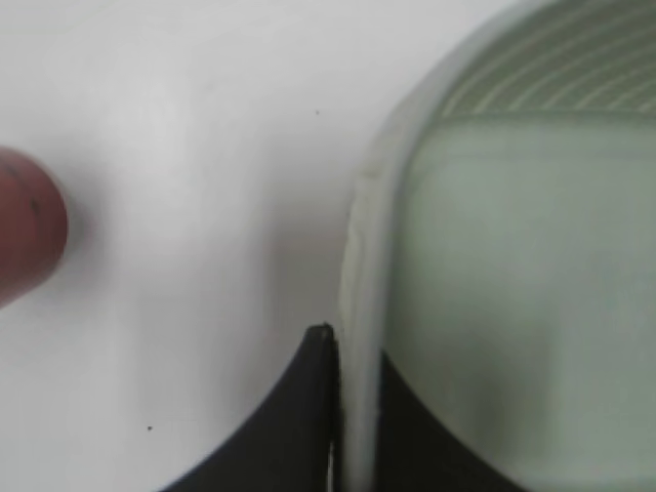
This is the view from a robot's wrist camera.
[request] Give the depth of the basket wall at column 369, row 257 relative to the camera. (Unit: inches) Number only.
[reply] 7.3
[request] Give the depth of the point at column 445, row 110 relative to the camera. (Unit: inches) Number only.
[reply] 6.9
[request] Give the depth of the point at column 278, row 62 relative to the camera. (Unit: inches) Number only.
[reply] 7.5
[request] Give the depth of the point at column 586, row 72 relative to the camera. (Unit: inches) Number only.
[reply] 6.8
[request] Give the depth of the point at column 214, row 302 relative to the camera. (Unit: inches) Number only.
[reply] 7.8
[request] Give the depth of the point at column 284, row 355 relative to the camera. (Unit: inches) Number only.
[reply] 8.0
